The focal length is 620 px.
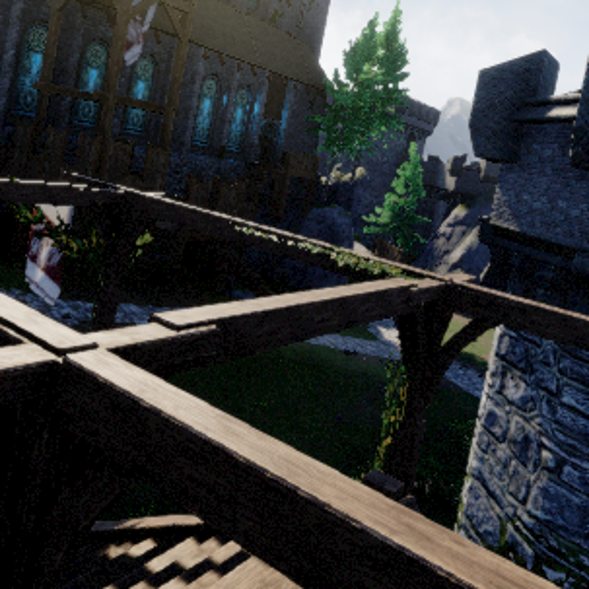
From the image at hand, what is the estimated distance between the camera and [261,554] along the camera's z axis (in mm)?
2612

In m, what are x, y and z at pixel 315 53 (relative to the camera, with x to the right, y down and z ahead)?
(1.71, -18.84, 46.01)

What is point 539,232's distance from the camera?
37.0 feet

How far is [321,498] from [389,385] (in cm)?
668

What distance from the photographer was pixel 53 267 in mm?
11145

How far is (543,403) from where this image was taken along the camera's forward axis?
11701 millimetres

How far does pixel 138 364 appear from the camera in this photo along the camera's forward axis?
3804 millimetres

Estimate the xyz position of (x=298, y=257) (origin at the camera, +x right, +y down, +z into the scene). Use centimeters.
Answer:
(5, -60, 928)

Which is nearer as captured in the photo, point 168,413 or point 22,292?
point 168,413

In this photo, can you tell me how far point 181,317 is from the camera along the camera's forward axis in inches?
167

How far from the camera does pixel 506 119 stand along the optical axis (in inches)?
478

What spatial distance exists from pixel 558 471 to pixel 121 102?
17041mm

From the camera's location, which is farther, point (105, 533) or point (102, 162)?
point (102, 162)

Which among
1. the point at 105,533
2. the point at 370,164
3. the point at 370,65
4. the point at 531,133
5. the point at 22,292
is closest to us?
the point at 105,533

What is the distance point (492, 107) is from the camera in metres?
12.3

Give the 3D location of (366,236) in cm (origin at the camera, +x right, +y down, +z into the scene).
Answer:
(805, -689, 7005)

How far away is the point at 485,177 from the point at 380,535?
55.1 meters

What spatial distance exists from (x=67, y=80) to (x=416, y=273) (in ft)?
74.4

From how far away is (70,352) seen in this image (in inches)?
132

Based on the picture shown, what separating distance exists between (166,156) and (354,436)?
1197 cm

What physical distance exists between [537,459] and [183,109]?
86.4 ft

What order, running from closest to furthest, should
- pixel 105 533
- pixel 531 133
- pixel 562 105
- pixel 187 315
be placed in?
pixel 187 315 → pixel 105 533 → pixel 562 105 → pixel 531 133
